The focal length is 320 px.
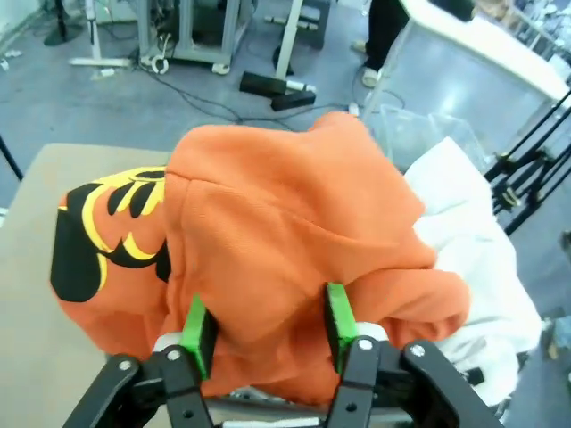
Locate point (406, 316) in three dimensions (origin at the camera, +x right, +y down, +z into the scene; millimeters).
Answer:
(59, 46, 148)

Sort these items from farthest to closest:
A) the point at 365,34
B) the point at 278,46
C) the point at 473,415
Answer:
the point at 365,34
the point at 278,46
the point at 473,415

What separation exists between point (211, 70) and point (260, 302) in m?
2.031

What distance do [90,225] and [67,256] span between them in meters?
0.019

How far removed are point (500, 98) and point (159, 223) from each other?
9.506 feet

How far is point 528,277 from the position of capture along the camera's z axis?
1.573m

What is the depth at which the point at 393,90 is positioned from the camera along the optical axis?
2.224 m

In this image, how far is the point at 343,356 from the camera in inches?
4.06

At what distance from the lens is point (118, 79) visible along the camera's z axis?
1669mm

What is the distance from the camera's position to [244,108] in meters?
1.724

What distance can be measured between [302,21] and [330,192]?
8.934ft

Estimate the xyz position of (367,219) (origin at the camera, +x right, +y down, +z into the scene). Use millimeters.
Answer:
(34, -2, 133)

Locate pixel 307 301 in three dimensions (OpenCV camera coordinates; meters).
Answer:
(0.009, 0.032, 0.132)

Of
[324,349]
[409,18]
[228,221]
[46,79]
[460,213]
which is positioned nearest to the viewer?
[228,221]

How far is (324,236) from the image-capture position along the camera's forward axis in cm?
12.4

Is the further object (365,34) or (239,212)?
(365,34)

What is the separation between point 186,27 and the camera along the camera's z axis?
156.8cm

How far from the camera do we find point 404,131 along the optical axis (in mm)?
1843

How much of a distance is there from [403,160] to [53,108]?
2105 millimetres

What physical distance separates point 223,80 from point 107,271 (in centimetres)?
193.5

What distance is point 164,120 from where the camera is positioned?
156.4 cm

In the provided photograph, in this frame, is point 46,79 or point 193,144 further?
point 46,79

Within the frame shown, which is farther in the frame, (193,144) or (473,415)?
(193,144)
